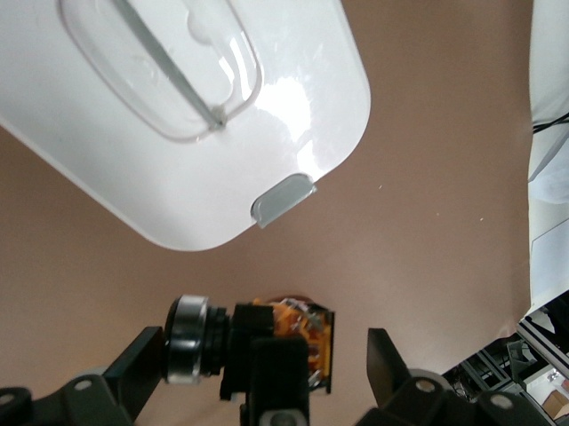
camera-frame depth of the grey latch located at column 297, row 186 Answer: Looks like 313 millimetres.
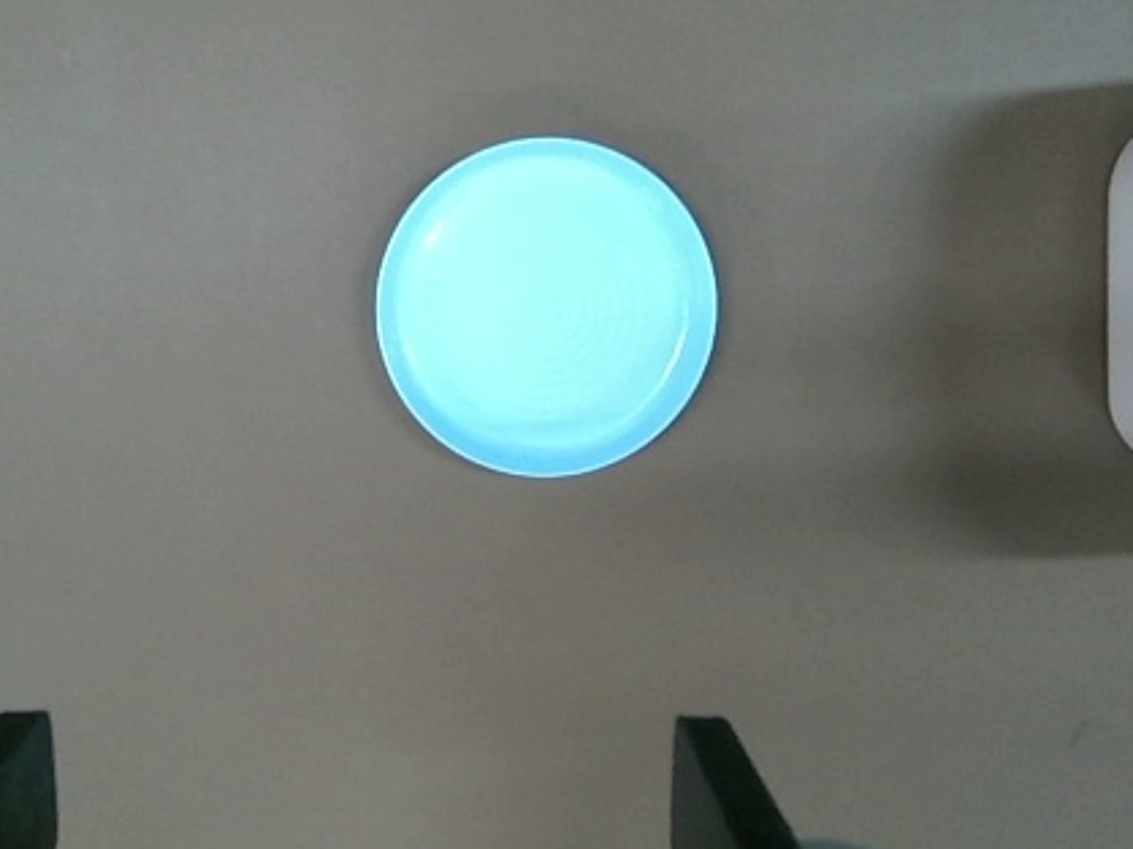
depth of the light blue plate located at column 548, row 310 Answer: Looks like 586 millimetres.
